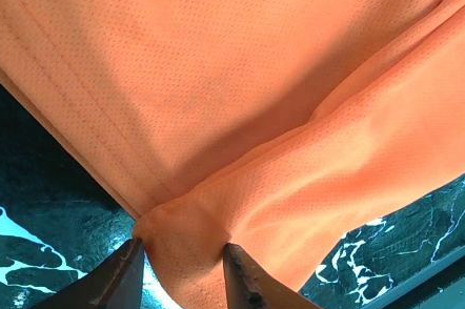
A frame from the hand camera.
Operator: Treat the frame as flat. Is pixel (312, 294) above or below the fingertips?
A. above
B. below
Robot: B.
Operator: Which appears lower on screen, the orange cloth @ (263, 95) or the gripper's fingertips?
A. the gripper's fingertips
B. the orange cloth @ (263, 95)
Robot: A.
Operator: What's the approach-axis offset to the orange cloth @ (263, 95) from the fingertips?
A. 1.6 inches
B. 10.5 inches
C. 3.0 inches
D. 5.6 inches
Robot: A.
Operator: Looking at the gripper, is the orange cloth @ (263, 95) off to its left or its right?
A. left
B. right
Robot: B.
